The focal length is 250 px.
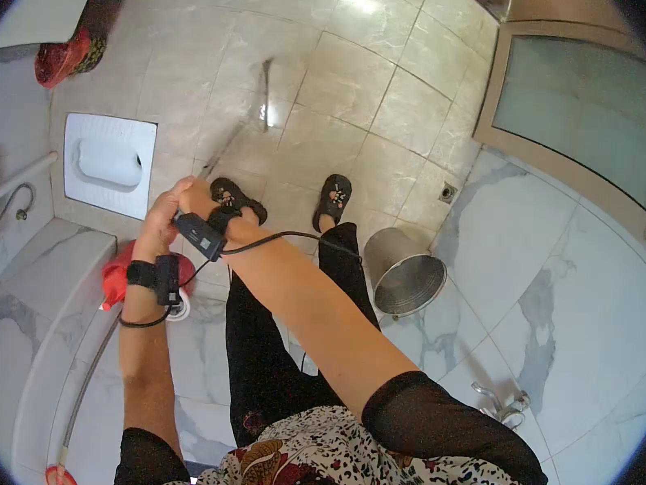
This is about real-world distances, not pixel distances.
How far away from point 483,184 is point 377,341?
1.016 metres

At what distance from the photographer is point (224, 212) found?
32.6cm

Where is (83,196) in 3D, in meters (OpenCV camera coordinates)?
(-1.137, -0.218, 0.769)

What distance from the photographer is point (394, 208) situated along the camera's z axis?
3.524ft

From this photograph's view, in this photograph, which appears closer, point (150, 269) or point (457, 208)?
point (150, 269)

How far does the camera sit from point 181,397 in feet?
2.276

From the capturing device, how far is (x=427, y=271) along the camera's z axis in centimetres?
100.5

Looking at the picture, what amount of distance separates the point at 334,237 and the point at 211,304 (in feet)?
2.495

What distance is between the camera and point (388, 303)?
105.4cm

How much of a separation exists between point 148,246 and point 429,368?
3.759 ft

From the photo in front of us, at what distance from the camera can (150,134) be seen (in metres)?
0.718

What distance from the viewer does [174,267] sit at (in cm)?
29.6

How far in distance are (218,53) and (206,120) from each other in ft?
0.832

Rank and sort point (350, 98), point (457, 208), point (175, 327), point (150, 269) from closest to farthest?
point (150, 269) < point (350, 98) < point (175, 327) < point (457, 208)

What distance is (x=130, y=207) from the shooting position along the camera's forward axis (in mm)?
855

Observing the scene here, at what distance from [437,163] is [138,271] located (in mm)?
1098

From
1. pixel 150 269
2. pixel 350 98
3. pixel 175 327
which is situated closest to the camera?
pixel 150 269

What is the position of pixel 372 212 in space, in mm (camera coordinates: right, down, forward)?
(211, -129, 1064)

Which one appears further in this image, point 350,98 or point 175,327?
point 175,327

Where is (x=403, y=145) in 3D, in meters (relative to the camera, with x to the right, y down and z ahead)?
(0.318, -0.381, 0.906)

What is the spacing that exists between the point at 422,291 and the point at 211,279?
3.233 ft

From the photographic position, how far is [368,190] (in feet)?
3.275

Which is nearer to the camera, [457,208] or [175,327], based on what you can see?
[175,327]
